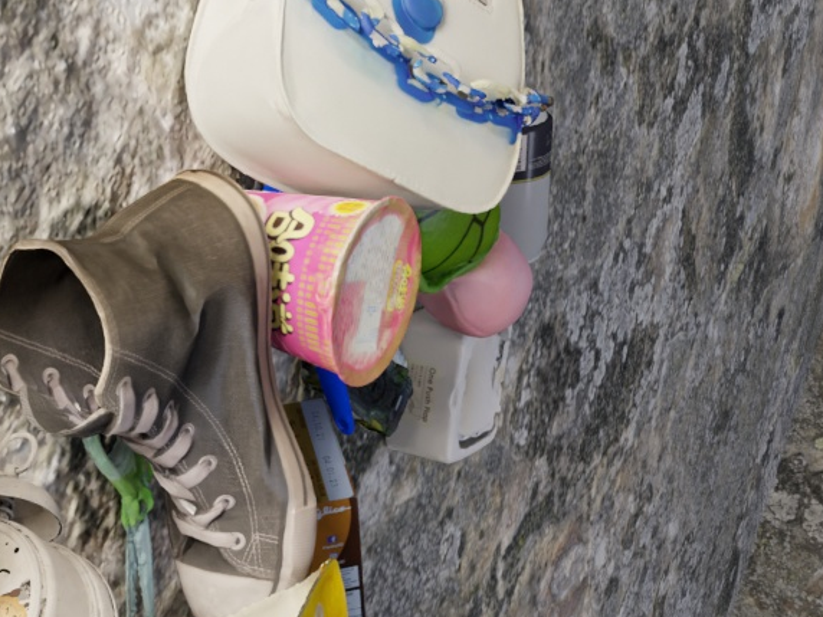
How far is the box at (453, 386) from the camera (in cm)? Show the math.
Opposite edges: (426, 311), (403, 453)
Actual span across the line of sight ≈ 10.6 cm
Apparent span = sqrt((426 - 403)^2 + (453 - 311)^2) = 144 px
Focal length ≈ 1320 px
Distance from the camera = focal length * actual span / apparent span = 1320 * 10.6 / 144 = 97.2 cm
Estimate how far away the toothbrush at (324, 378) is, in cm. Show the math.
Opposite edges: (260, 185), (337, 430)
Actual span across the line of sight ≈ 15.4 cm
Apparent span = sqrt((337 - 260)^2 + (430 - 185)^2) = 257 px
Distance from the camera = focal length * actual span / apparent span = 1320 * 15.4 / 257 = 79.1 cm
